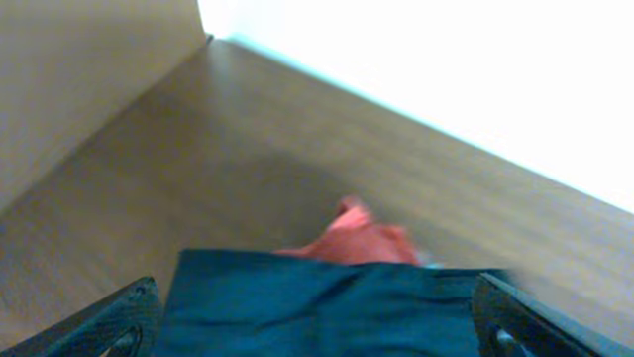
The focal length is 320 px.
fingertip line-up move for the garment seen at (259, 303):
left by 2 inches / down by 7 inches
the garment seen at (259, 303) offset from fingertips along pointing direction:
6 inches
